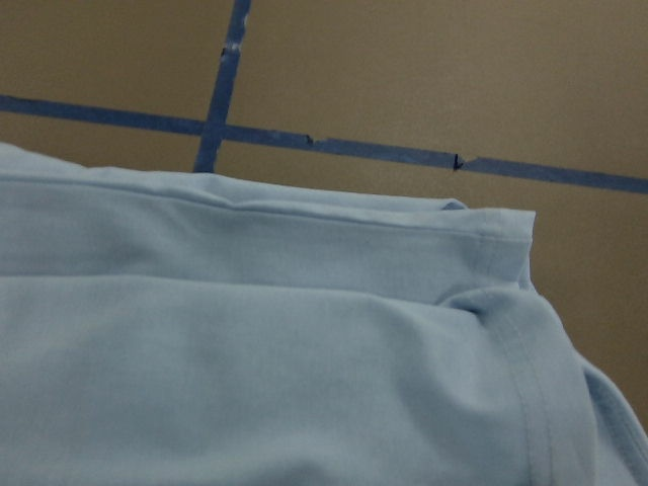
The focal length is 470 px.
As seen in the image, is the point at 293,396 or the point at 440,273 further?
the point at 440,273

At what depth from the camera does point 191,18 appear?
0.897 ft

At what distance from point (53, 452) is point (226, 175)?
0.431ft

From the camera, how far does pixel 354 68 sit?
0.269 metres

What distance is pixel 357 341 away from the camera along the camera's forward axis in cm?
18.4

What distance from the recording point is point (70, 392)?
0.165m

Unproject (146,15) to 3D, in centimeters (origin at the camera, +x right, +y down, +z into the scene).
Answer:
(-10.4, -13.1, 27.1)

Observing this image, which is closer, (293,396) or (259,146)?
(293,396)

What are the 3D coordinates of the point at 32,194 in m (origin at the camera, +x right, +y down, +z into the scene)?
(-0.119, -0.019, 0.191)

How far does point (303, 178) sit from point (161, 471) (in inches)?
5.40

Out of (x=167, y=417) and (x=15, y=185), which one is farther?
(x=15, y=185)

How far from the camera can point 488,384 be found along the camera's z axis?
0.173m

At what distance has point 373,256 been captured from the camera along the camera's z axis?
200 mm

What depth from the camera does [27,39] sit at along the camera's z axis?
0.825 ft

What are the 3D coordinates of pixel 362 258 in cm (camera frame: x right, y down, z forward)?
(1.6, 0.7, 20.0)

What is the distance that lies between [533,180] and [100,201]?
208 mm

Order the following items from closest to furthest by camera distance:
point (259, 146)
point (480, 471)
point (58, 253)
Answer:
point (480, 471) < point (58, 253) < point (259, 146)

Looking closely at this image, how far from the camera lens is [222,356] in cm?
17.5

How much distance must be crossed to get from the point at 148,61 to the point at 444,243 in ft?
0.609

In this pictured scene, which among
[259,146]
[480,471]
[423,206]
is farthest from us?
[259,146]

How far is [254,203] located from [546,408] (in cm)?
13.7

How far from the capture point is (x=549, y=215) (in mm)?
234

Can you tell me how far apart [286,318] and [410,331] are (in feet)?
0.160
